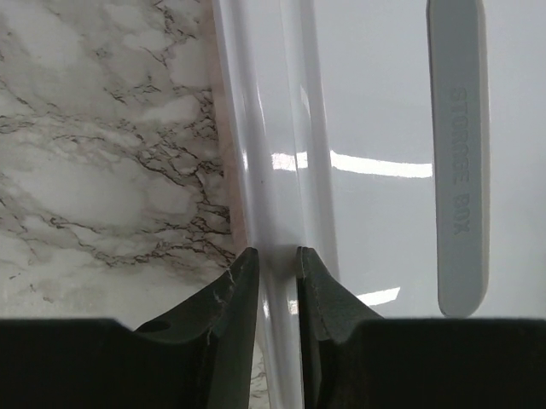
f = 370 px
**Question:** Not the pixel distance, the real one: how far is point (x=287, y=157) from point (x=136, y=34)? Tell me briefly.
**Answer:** About 18.3cm, straight-line.

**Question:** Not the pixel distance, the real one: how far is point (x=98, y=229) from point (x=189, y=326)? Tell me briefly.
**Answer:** About 22.0cm, straight-line.

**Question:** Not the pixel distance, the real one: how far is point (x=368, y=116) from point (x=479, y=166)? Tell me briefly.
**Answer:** About 7.2cm, straight-line.

